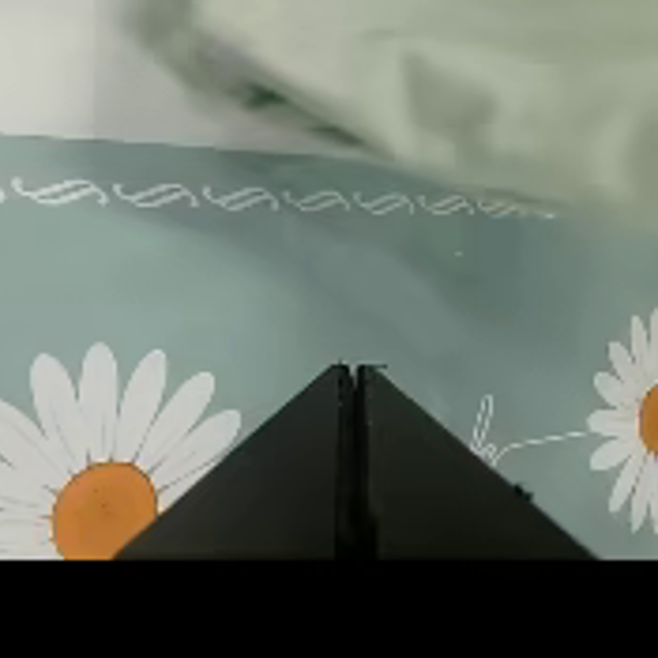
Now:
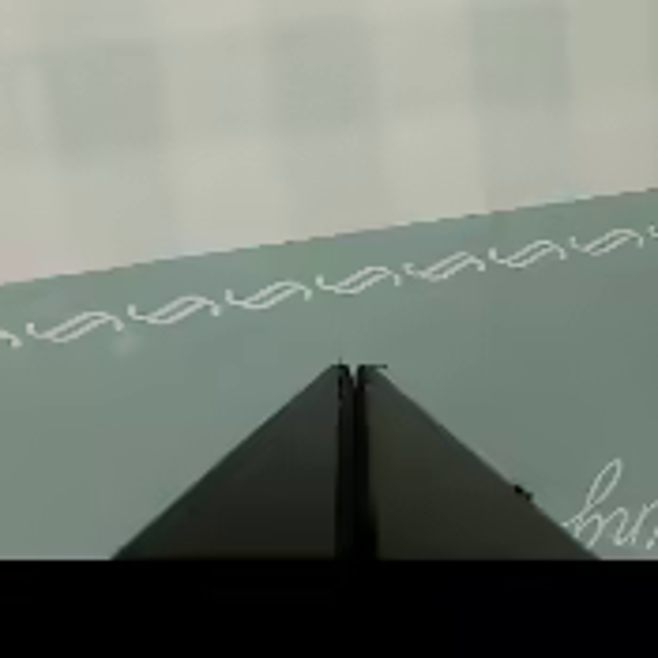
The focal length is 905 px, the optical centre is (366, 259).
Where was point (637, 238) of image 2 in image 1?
[412, 205]
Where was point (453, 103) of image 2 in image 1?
[265, 39]
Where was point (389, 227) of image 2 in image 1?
[193, 146]
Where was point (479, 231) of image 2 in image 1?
[277, 168]
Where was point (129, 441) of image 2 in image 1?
out of view
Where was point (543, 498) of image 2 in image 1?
hidden
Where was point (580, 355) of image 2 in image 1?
[357, 308]
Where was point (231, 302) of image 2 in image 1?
[18, 190]
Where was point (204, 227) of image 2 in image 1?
[0, 102]
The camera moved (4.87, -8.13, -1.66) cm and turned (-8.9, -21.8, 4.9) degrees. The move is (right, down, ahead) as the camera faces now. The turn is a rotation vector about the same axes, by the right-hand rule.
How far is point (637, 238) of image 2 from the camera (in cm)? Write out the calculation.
Same point in image 1: (412, 205)
Lens distortion: small
Corrected for the turn = (412, 205) rotated by (8.9, 21.8, -4.9) degrees = (776, 27)
Shift in y = 27 - 238 = -211 px
Pixels from centre = 27 - 259 = -232 px
Depth = (focal length * move down - pixels from centre * move ahead) / shift = (905 * (-8.13) - (-232) * (-1.66)) / (-211) = (-7357.65 - 385.12) / (-211) = -7742.77 / (-211) = 36.7 cm
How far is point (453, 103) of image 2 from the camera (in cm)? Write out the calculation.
Same point in image 1: (265, 39)
Lens distortion: small
Corrected for the turn = (265, 39) rotated by (8.9, 21.8, -4.9) degrees = (593, -132)
Shift in y = -132 - 103 = -235 px
Pixels from centre = -132 - 259 = -391 px
Depth = (focal length * move down - pixels from centre * move ahead) / shift = (905 * (-8.13) - (-391) * (-1.66)) / (-235) = (-7357.65 - 649.06) / (-235) = -8006.71 / (-235) = 34.1 cm
